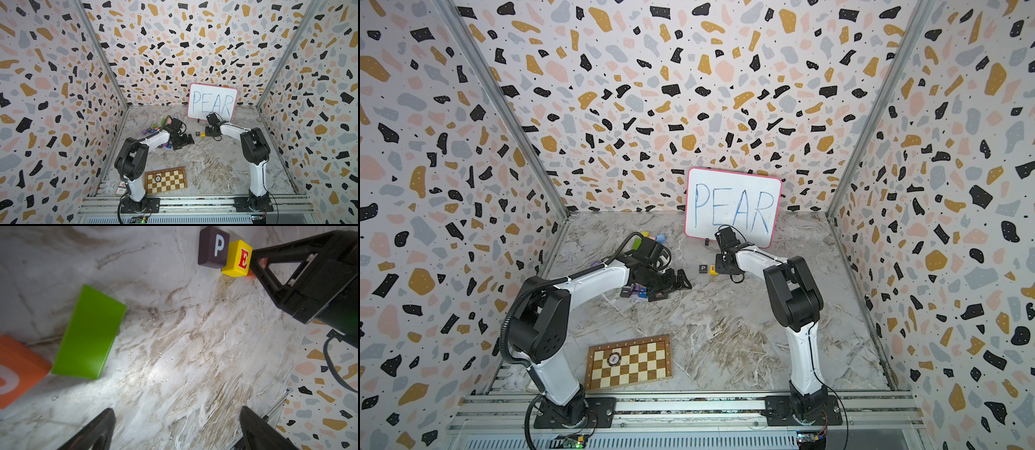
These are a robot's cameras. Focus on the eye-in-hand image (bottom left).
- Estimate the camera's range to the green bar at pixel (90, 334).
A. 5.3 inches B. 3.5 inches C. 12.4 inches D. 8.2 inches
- B
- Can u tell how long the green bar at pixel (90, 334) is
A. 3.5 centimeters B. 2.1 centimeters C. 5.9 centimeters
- C
